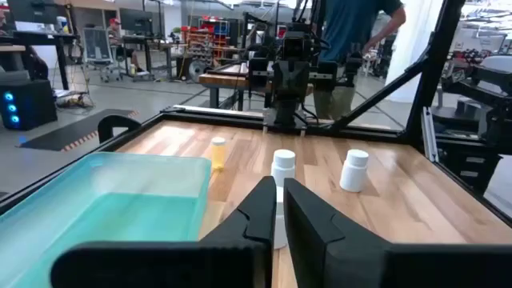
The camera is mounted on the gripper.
In image coordinates, is the end effector's position left of the white bottle at (353,180)? Answer in JSON. Answer: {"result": true}
To line up with the small yellowish bottle at (218,141), should the gripper slide right or left? Answer in JSON. Answer: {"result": "left"}
Hey, if I nudge the gripper 40 inches forward, are the fingertips going to end up short of the small yellowish bottle at (218,141)? Answer in JSON. Answer: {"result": false}
